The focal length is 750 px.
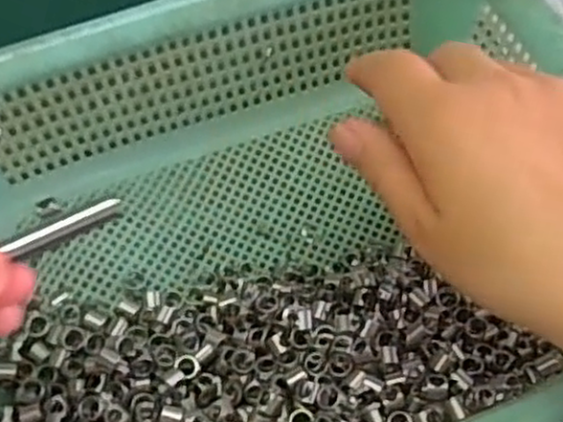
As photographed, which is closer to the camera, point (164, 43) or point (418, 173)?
point (418, 173)

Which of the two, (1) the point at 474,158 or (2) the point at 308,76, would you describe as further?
(2) the point at 308,76

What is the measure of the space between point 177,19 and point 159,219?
96 mm

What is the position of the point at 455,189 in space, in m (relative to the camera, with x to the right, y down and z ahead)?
(0.055, -0.007, 0.233)

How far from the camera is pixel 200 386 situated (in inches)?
12.62

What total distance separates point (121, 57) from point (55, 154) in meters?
0.063

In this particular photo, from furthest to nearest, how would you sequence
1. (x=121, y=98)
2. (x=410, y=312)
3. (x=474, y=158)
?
(x=121, y=98) → (x=410, y=312) → (x=474, y=158)

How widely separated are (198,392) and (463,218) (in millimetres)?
148

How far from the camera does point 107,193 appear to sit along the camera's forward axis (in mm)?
383

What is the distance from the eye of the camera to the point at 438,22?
1.191 feet

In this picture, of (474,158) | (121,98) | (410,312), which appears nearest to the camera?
(474,158)

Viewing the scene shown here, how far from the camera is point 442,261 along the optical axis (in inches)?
9.28

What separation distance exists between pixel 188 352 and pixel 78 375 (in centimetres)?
4.8

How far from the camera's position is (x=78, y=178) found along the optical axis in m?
0.383

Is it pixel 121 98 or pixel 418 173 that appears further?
pixel 121 98

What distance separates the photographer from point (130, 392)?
1.049ft

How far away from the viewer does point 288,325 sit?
0.321 metres

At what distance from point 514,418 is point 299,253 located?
0.480 feet

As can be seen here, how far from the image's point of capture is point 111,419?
0.310 metres

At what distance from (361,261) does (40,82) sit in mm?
162

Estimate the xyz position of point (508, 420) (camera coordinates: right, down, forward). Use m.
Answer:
(0.079, 0.072, 0.249)

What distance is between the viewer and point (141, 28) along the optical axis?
339mm

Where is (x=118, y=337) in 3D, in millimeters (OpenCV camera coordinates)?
(-69, 55, 328)
